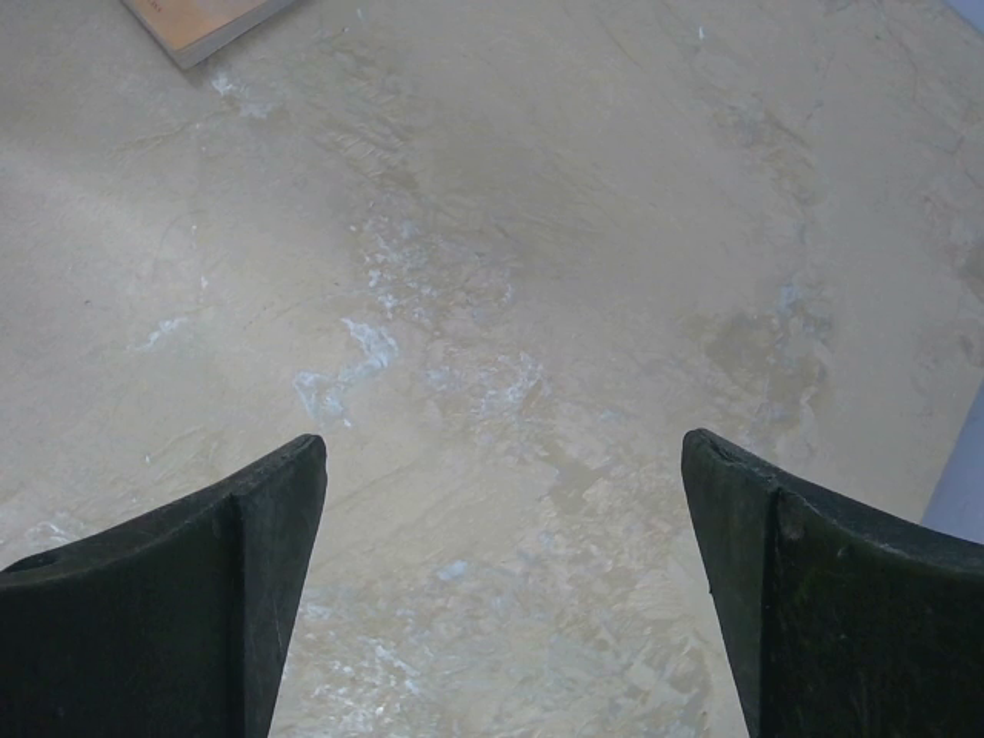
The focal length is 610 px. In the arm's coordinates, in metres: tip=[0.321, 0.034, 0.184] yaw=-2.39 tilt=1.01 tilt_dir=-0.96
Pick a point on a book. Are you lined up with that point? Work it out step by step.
Book: at (192, 29)
Spot straight below the gripper: (429, 439)
Error right in the picture: about -0.119 m
Error up in the picture: about 0.200 m
Picture right, in the arm's axes = (cos(yaw), sin(yaw)) = (cos(-2.39), sin(-2.39)) = (-0.731, -0.683)
Picture up, in the arm's axes = (-sin(yaw), cos(yaw)) = (0.683, -0.731)
Move = error right * picture right + error up * picture up = -0.119 * (-0.731, -0.683) + 0.200 * (0.683, -0.731) = (0.224, -0.065) m
New position = tip + move = (0.321, 0.034) + (0.224, -0.065) = (0.545, -0.031) m
Distance to move = sqrt(0.224^2 + (-0.065)^2) = 0.233 m
Lined up (within 0.02 m)? 0.233 >= 0.02, so no
